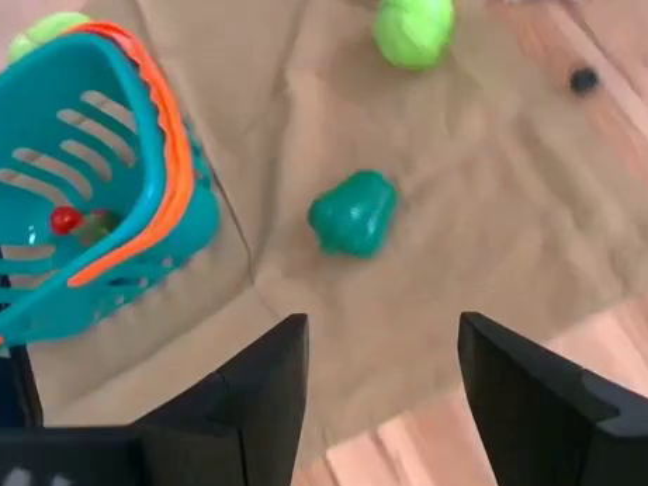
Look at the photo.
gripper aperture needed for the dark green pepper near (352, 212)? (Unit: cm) I'd put it at 5.5 cm.
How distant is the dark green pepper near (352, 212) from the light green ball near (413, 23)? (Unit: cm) It comes to 11.9 cm.
